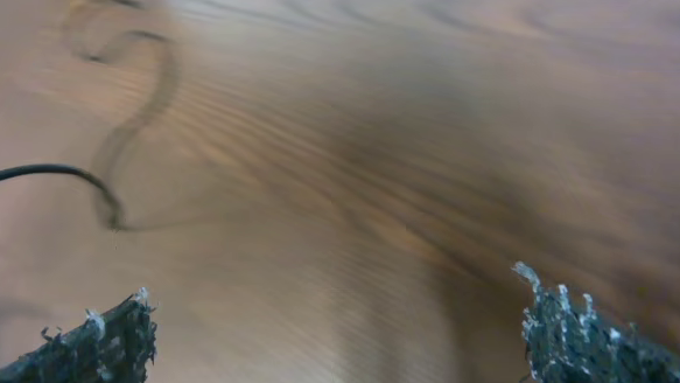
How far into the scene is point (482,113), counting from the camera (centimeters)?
Roughly 30.0 cm from the viewpoint.
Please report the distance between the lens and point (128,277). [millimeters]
317 mm.
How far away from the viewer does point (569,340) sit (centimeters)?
Estimated at 8.1 cm.
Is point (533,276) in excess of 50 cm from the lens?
no
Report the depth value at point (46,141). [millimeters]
Roughly 495 mm from the viewpoint.
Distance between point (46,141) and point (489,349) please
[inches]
roughly 22.8 in
